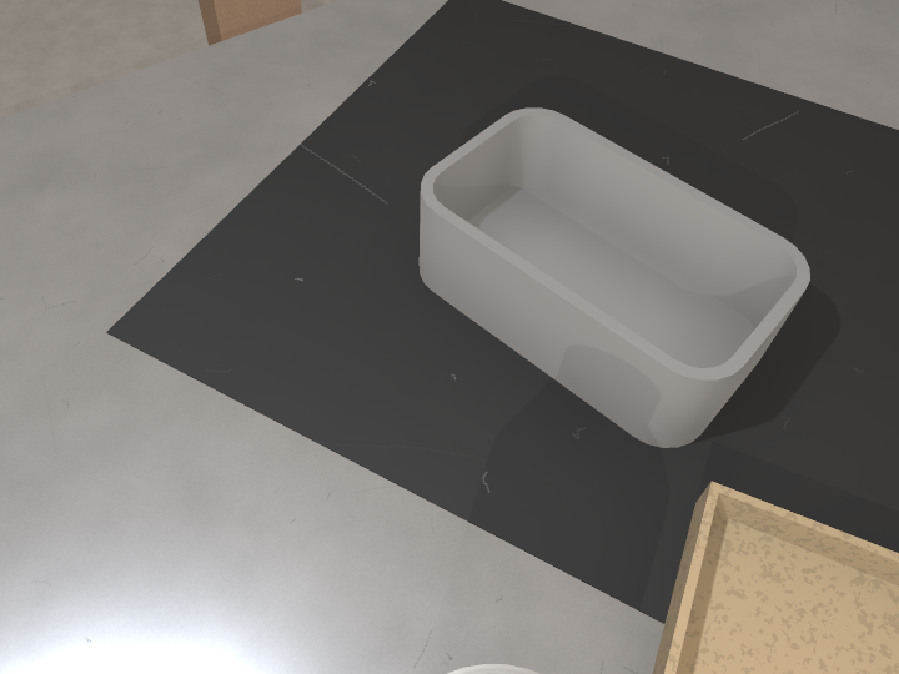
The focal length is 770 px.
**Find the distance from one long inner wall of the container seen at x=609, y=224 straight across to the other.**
About 7.7 centimetres.

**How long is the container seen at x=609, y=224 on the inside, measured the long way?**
About 13.7 centimetres.

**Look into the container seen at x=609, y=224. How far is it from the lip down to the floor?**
About 4.4 centimetres.

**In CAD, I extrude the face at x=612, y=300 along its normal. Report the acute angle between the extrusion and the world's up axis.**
About 0°.

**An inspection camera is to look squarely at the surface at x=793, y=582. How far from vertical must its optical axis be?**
About 0°.

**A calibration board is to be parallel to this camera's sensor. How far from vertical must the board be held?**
About 53°.

